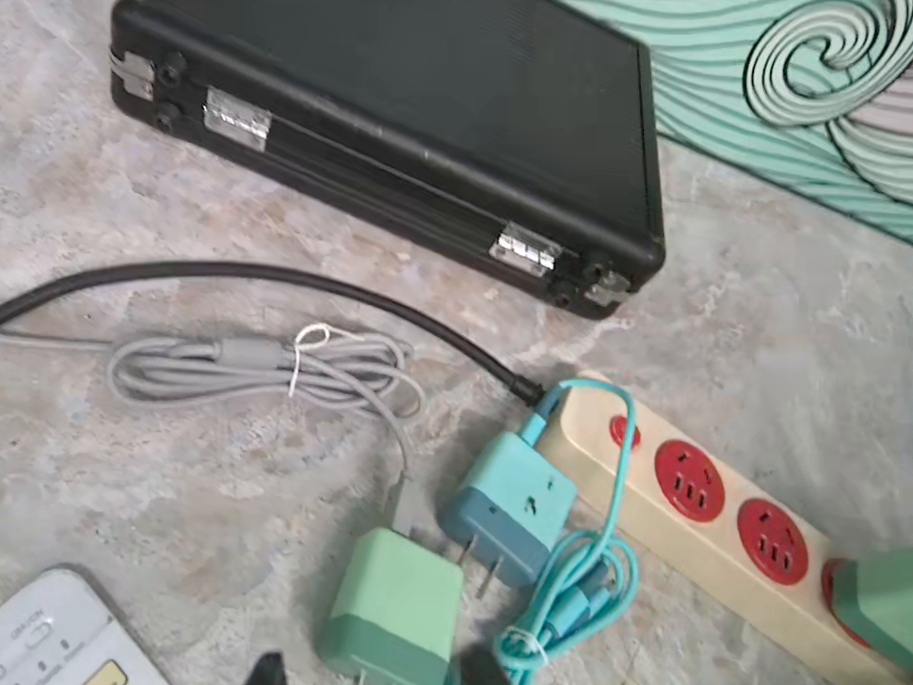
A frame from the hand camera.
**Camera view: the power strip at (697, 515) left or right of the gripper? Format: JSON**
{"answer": "right"}

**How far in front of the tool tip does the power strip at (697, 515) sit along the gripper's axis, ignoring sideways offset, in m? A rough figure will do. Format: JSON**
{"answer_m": 0.15}

